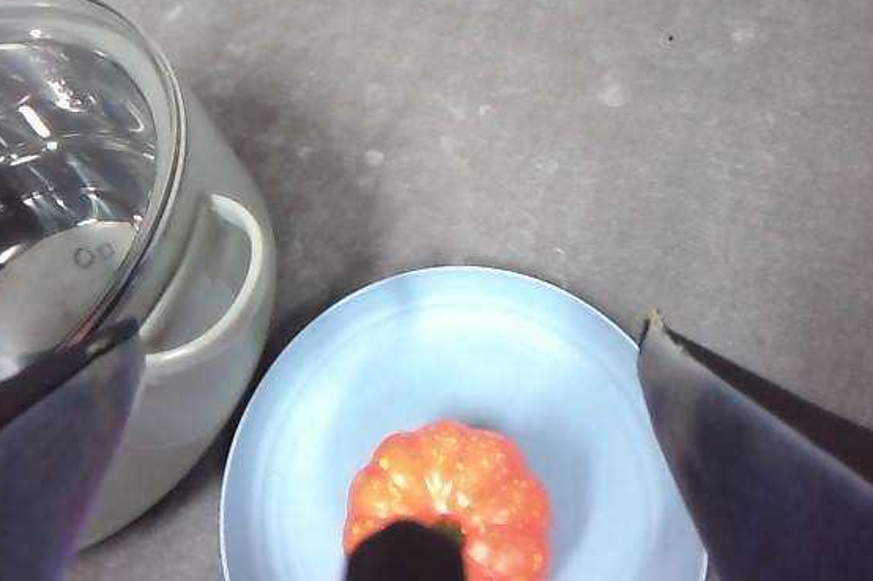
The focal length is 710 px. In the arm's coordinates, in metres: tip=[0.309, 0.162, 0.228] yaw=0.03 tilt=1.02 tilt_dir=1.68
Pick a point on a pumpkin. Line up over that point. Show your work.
Pumpkin: at (453, 493)
Where the gripper would land: (445, 528)
Error right in the picture ≈ 0.003 m
Error up in the picture ≈ 0.011 m
Picture right, in the arm's axes = (cos(yaw), sin(yaw)) = (cos(0.03), sin(0.03)) = (1.000, 0.030)
Picture up, in the arm's axes = (-sin(yaw), cos(yaw)) = (-0.030, 1.000)
Move = error right × picture right + error up × picture up = 0.003 × (1.000, 0.030) + 0.011 × (-0.030, 1.000) = (0.003, 0.011) m
Goal = tip + move = (0.309, 0.162) + (0.003, 0.011) = (0.312, 0.173) m
Distance to move = √(0.003² + 0.011²) = 0.011 m
Lined up before the move (within 0.02 m)? 0.011 < 0.02, so yes
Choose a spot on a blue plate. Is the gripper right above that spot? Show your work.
Blue plate: at (430, 344)
Where the gripper would land: (445, 528)
Error right in the picture ≈ -0.007 m
Error up in the picture ≈ 0.094 m
Picture right, in the arm's axes = (cos(yaw), sin(yaw)) = (cos(0.03), sin(0.03)) = (1.000, 0.030)
Picture up, in the arm's axes = (-sin(yaw), cos(yaw)) = (-0.030, 1.000)
Move = error right × picture right + error up × picture up = -0.007 × (1.000, 0.030) + 0.094 × (-0.030, 1.000) = (-0.010, 0.094) m
Goal = tip + move = (0.309, 0.162) + (-0.010, 0.094) = (0.299, 0.256) m
Distance to move = √((-0.010)² + 0.094²) = 0.095 m
Lined up (within 0.02 m)? 0.095 ≥ 0.02, so no
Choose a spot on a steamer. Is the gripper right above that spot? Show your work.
Steamer: at (200, 344)
Where the gripper would land: (445, 528)
Error right in the picture ≈ -0.078 m
Error up in the picture ≈ 0.046 m
Picture right, in the arm's axes = (cos(yaw), sin(yaw)) = (cos(0.03), sin(0.03)) = (1.000, 0.030)
Picture up, in the arm's axes = (-sin(yaw), cos(yaw)) = (-0.030, 1.000)
Move = error right × picture right + error up × picture up = -0.078 × (1.000, 0.030) + 0.046 × (-0.030, 1.000) = (-0.079, 0.044) m
Goal = tip + move = (0.309, 0.162) + (-0.079, 0.044) = (0.230, 0.206) m
Distance to move = √((-0.079)² + 0.044²) = 0.090 m
Lined up (within 0.02 m)? 0.090 ≥ 0.02, so no
